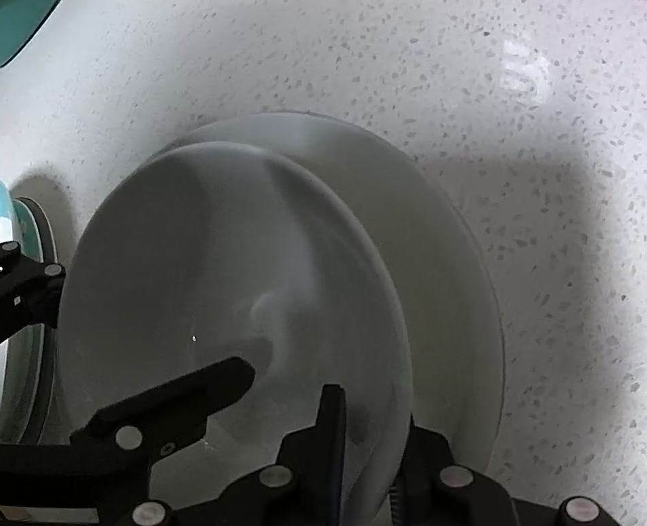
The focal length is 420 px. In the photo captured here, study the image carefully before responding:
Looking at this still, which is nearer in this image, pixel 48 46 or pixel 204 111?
pixel 204 111

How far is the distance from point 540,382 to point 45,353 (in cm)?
26.1

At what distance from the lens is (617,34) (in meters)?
0.143

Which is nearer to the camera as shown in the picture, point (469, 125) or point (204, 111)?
point (469, 125)

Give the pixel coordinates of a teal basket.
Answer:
(13,5)

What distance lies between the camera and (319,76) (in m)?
0.188

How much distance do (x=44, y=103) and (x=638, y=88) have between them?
432 millimetres

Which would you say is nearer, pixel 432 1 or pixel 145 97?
pixel 432 1

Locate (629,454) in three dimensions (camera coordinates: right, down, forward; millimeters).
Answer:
(111, 69, 107)

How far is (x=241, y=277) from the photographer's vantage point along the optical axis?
0.162 m

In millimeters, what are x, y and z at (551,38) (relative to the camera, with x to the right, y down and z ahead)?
(105, -110, 154)

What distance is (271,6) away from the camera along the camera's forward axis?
0.215 meters

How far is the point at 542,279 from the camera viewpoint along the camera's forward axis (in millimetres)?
134

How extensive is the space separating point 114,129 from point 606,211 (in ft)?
0.898

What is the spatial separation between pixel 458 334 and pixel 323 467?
0.061 meters

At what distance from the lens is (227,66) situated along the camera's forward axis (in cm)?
21.1

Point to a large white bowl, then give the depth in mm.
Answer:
(223, 296), 166 mm

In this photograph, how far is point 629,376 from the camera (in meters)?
0.115

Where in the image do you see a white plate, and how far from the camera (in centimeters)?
(447, 256), 12.4 centimeters

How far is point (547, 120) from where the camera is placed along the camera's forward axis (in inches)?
5.76
